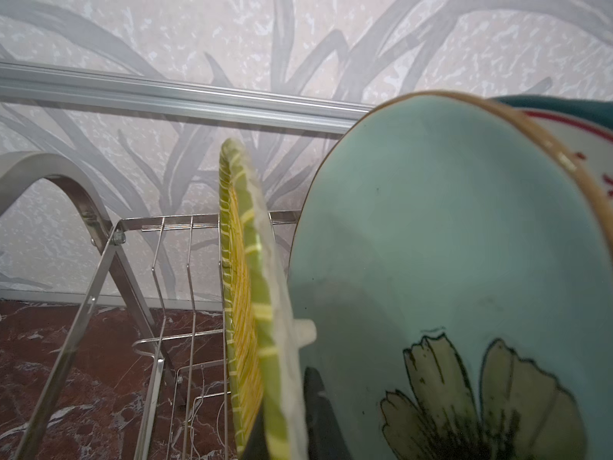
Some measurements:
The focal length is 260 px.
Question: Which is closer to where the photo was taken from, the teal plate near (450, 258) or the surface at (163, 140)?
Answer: the teal plate near (450, 258)

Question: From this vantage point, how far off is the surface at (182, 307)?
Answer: 52.9 centimetres

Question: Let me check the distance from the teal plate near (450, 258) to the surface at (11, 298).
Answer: 76.6 centimetres

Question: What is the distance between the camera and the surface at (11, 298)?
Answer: 48.6 centimetres

